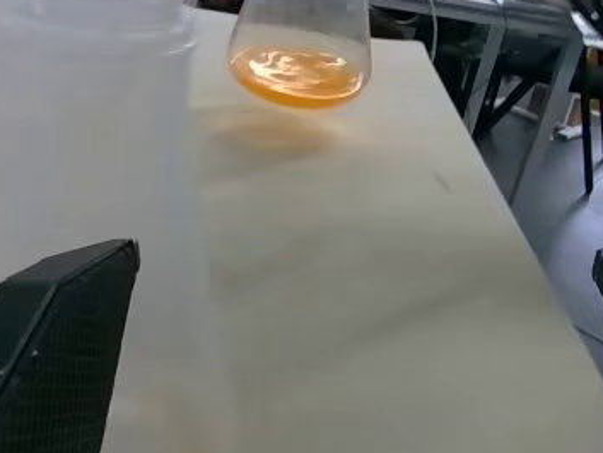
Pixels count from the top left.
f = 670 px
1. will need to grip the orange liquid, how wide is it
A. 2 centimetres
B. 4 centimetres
B
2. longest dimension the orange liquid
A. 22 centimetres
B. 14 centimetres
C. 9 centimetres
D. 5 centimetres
C
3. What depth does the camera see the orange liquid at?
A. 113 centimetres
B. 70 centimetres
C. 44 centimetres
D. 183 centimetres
C
